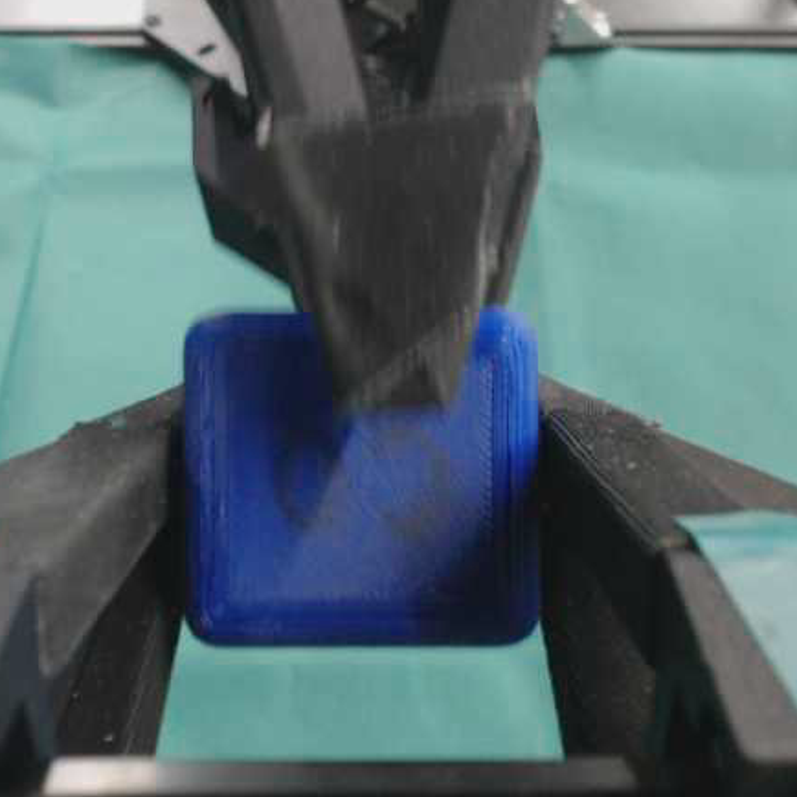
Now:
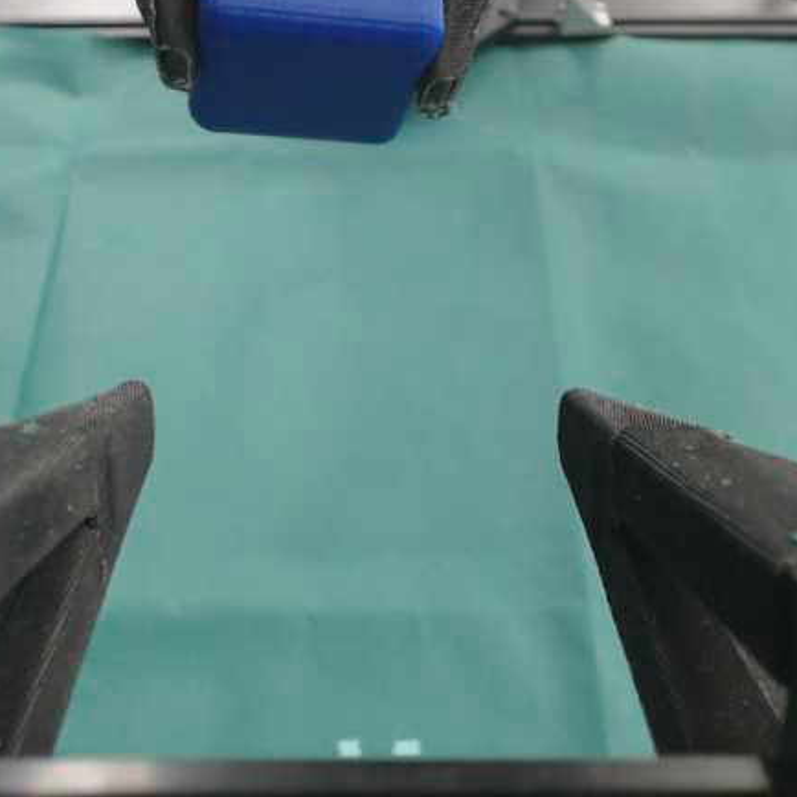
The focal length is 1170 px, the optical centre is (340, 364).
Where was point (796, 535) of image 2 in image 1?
on the gripper
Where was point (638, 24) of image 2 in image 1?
[638, 35]
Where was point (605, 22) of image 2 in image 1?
[605, 34]
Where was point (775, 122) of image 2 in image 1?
[780, 138]
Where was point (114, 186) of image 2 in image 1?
[93, 204]
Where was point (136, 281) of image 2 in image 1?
[116, 306]
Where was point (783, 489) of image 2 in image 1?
on the gripper
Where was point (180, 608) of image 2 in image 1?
hidden
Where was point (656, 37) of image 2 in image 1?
[657, 48]
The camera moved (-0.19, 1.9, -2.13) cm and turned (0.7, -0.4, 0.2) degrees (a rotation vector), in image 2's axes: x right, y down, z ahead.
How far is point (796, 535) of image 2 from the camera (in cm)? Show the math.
In image 1: it moves with the camera, so can't triangulate
Estimated depth ~ 10.2 cm
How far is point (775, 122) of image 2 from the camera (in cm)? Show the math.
In image 1: (780, 138)
Lens distortion: small
Without the rotation = (780, 138) rotated by (-0.7, 0.4, -0.2) degrees = (788, 151)
Disparity in y = 151 - 122 = 29 px
Pixels from centre = 151 - 364 = -213 px
Depth = (focal length * move down - pixels from centre * move ahead) / disparity = (1170 * 1.9 - (-213) * (-2.13)) / 29 = (2223 - 453.69) / 29 = 1769.31 / 29 = 61.0 cm
